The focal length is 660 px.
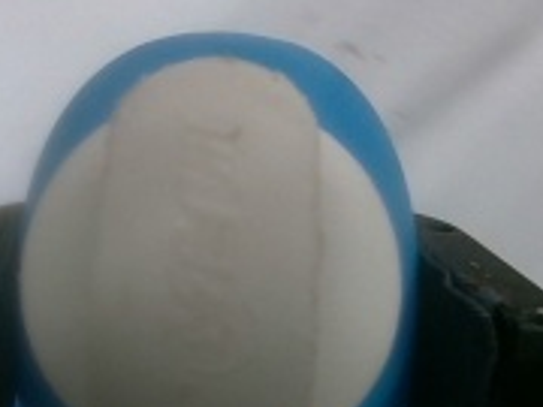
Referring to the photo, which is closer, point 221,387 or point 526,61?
point 221,387

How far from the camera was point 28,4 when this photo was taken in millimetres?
423

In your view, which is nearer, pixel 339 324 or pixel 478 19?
pixel 339 324

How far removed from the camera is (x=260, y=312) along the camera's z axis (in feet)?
0.24

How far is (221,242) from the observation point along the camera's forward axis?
7.3 cm

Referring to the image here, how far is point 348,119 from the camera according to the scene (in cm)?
8.7

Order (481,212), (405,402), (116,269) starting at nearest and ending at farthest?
(116,269)
(405,402)
(481,212)

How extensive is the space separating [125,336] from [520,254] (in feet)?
1.28

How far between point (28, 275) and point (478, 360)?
0.05m

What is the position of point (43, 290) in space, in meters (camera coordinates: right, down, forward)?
(-0.028, 0.011, 0.076)

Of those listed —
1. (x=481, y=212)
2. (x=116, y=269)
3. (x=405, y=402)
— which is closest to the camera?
(x=116, y=269)

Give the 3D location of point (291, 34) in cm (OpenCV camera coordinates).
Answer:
(1.0, -10.9, 43.8)

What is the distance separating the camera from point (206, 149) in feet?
0.25

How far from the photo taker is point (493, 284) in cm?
8.7

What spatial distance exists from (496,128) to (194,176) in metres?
0.40

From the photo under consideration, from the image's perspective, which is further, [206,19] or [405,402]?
[206,19]

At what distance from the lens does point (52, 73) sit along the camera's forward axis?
16.39 inches

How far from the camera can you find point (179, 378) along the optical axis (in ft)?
0.24

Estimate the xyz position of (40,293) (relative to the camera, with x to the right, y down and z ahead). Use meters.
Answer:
(-0.028, 0.011, 0.076)

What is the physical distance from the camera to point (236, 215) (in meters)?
0.07

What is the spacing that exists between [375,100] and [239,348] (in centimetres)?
37.6

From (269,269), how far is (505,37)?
41.9cm

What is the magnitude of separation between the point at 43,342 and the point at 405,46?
15.81 inches
